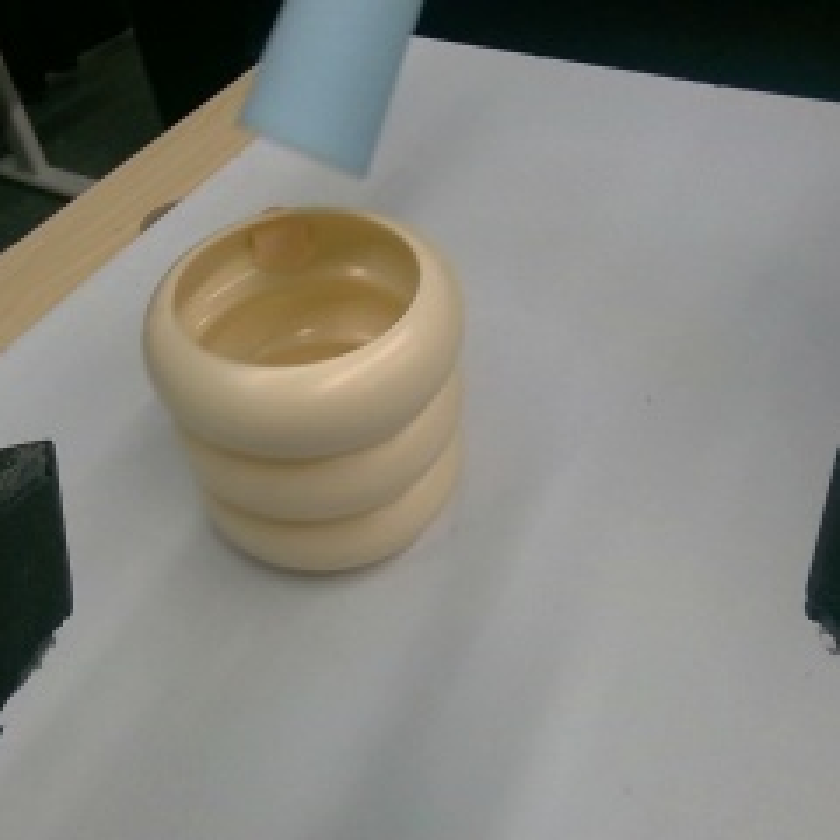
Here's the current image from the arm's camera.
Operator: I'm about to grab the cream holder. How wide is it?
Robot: roughly 98 millimeters
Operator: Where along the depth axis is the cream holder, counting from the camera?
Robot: roughly 290 millimeters
